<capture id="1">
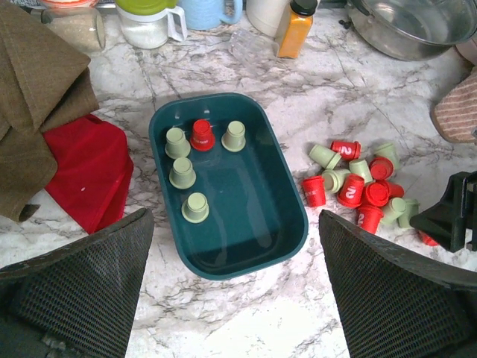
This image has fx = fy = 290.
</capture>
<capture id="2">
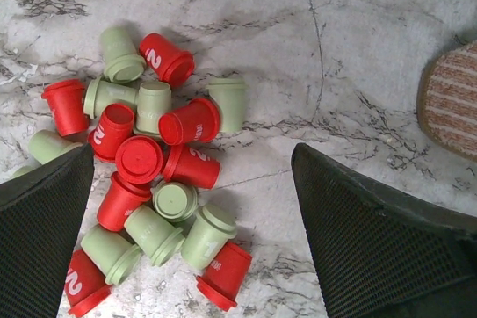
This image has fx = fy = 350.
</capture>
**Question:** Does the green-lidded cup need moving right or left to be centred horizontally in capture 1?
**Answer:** left

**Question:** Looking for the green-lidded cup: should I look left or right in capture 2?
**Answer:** left

